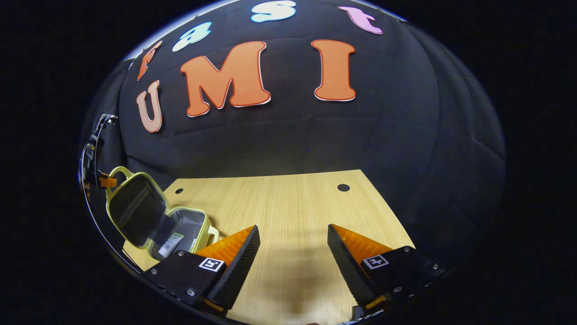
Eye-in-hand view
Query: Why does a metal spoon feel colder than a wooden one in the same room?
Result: Metal conducts heat away from your hand faster than wood does.
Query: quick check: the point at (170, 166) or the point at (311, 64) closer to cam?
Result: the point at (311, 64)
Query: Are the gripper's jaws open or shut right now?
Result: The gripper is open, with a wide gap between its two fingers.
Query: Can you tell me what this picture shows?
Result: A fisheye view shows a gripper over a pale wooden table with an open yellowish case on it, in front of a dark cloth backdrop decorated with big colourful letters.
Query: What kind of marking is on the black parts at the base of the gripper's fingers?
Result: Each one carries a square black-and-white marker tag.
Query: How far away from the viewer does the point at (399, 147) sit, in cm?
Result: 55.7 centimetres
